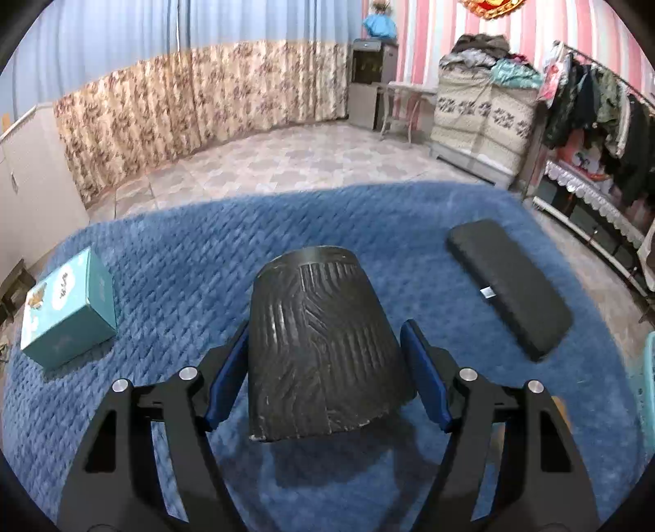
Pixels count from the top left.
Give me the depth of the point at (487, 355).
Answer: 0.15 m.
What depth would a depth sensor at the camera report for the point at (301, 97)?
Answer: 2.18 m.
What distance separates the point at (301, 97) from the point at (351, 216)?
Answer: 2.54 m.
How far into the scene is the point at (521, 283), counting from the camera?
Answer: 0.18 m.
